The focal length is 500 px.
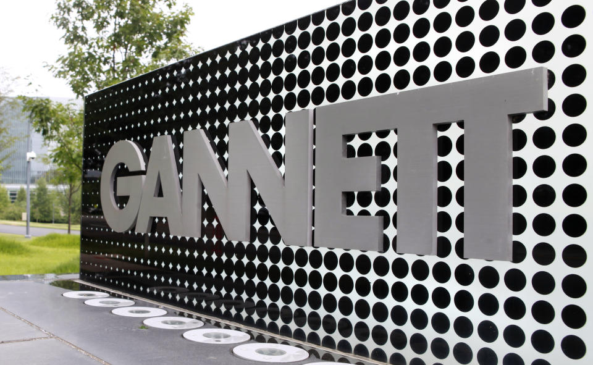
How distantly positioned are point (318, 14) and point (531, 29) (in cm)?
184

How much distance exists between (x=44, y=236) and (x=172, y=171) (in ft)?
42.1

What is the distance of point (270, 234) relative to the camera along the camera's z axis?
179 inches

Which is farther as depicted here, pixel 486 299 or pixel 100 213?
pixel 100 213

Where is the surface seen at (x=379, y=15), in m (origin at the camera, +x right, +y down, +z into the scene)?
(0.64, -1.28, 3.82)

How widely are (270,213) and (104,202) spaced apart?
3.64 meters

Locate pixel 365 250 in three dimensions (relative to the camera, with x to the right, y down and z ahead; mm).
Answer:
(510, 504, 3701)

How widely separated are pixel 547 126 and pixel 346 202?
1.55m

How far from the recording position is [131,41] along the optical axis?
38.4 ft

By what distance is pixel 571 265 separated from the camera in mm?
2775

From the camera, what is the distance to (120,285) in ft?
22.1

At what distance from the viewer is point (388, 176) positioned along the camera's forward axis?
365 cm

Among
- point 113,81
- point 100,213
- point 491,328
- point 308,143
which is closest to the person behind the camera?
point 491,328

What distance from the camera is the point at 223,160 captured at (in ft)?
16.8

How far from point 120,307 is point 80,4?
356 inches

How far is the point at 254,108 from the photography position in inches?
189

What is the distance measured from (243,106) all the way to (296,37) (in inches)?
35.3

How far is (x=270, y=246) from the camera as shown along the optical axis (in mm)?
4559

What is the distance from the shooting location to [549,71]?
2900 mm

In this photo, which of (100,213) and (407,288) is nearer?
(407,288)

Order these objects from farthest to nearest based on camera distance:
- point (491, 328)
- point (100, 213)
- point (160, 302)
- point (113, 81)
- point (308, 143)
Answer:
point (113, 81) → point (100, 213) → point (160, 302) → point (308, 143) → point (491, 328)

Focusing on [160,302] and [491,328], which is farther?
[160,302]

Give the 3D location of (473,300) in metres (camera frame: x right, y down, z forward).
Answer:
(1.12, 0.75, 3.17)
